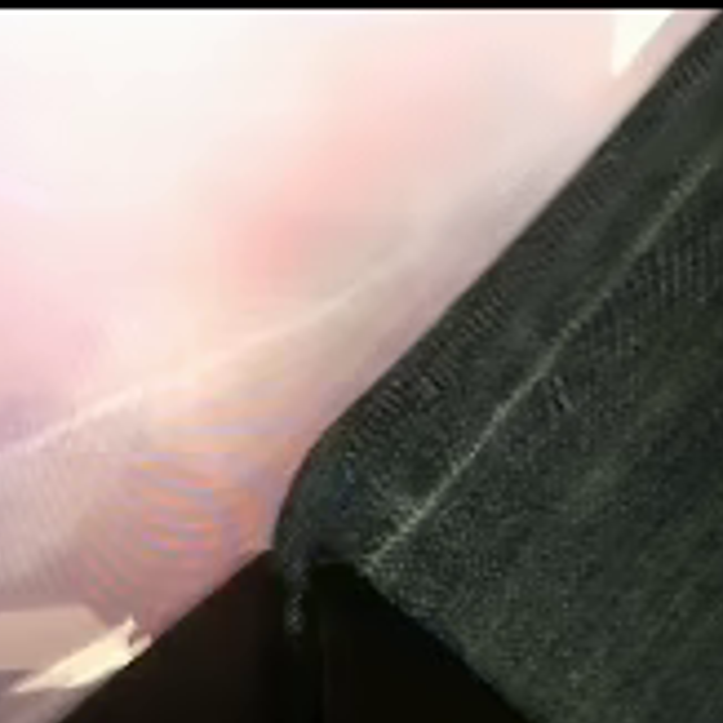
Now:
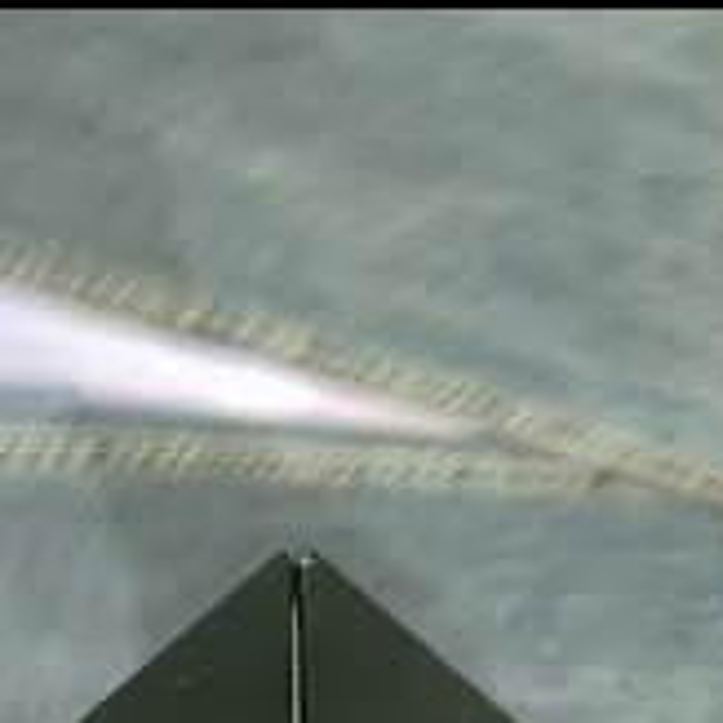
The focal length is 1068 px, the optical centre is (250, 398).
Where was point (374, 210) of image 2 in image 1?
out of view
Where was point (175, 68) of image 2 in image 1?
out of view
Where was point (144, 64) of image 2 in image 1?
out of view
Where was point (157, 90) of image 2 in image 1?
out of view
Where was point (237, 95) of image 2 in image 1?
out of view
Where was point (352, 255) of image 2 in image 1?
out of view
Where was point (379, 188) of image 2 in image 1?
out of view
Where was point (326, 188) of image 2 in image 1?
out of view
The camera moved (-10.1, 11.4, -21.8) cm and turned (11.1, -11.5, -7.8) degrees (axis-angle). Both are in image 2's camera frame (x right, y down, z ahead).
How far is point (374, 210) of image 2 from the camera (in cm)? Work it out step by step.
In image 1: out of view, so can't triangulate
Depth by eye: about 34.8 cm
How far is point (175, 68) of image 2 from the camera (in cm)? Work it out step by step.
In image 1: out of view, so can't triangulate
Depth by eye: about 33.2 cm
